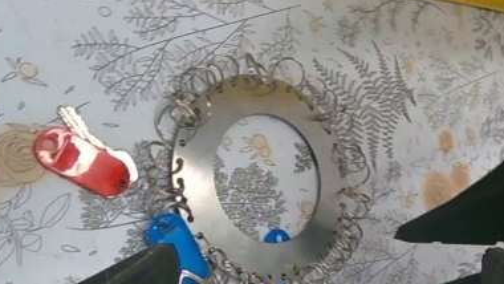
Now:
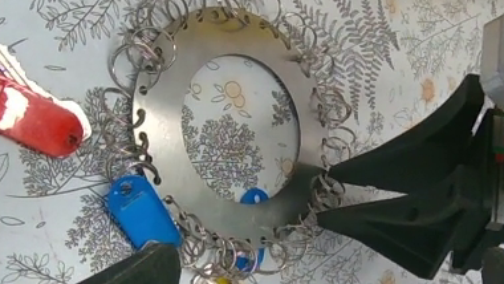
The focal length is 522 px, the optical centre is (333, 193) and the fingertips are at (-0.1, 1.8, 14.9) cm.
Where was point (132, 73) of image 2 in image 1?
[174, 128]
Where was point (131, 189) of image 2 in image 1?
[168, 225]
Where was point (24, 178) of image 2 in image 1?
[82, 214]
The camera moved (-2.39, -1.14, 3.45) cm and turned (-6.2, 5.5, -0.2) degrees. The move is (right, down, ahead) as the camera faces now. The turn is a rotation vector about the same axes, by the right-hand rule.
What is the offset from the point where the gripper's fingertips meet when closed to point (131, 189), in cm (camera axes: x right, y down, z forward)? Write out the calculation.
Same point in image 1: (168, 225)
Lens distortion: small
With the camera's turn undone = (168, 225) rotated by (6.2, -5.5, 0.2) degrees = (111, 168)
Parallax in y = 168 - 189 = -21 px
Pixels from centre = 168 - 193 = -25 px
Depth = (focal length × move down - pixels from centre × move ahead) / parallax = (522 × (-1.14) - (-25) × 3.45) / (-21) = (-595.08 - (-86.25)) / (-21) = -508.83 / (-21) = 24.2 cm
Right of the camera = (x - centre x) × depth / focal length = (131 - 333) × 24.2 / 522 = -9.4 cm
Down from the camera = (y - centre y) × depth / focal length = (189 - 193) × 24.2 / 522 = -0.2 cm
From the fingertips = (right, down, depth) - fingertips = (-9.4, -0.2, 24.2) - (-0.1, 1.8, 14.9) = (-9.3, -2.0, 9.3) cm
Between the fingers? no
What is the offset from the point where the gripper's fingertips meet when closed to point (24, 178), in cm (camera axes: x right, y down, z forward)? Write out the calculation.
Same point in image 1: (82, 214)
Lens distortion: small
With the camera's turn undone = (82, 214) rotated by (6.2, -5.5, 0.2) degrees = (17, 156)
Parallax in y = 156 - 178 = -22 px
Pixels from centre = 156 - 193 = -37 px
Depth = (focal length × move down - pixels from centre × move ahead) / parallax = (522 × (-1.14) - (-37) × 3.45) / (-22) = (-595.08 - (-127.65)) / (-22) = -467.43 / (-22) = 21.2 cm
Right of the camera ≈ -12.7 cm
Down from the camera ≈ -0.6 cm
From the fingertips = (right, down, depth) - fingertips = (-12.7, -0.6, 21.2) - (-0.1, 1.8, 14.9) = (-12.6, -2.4, 6.3) cm
Between the fingers? no
